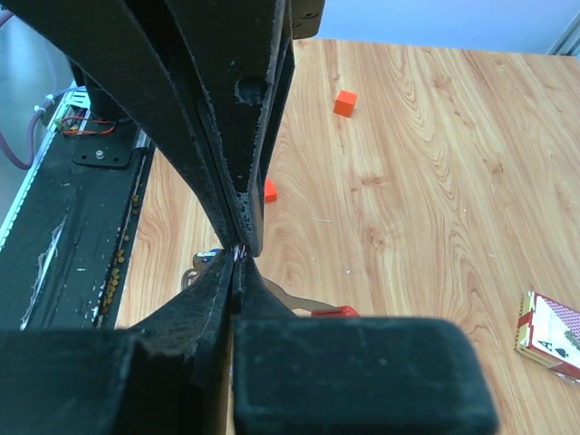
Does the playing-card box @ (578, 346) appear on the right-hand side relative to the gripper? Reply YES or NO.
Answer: YES
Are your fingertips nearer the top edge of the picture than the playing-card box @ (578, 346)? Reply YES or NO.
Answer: YES
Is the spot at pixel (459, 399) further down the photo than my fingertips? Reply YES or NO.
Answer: YES
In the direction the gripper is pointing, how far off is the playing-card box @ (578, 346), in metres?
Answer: 0.060m
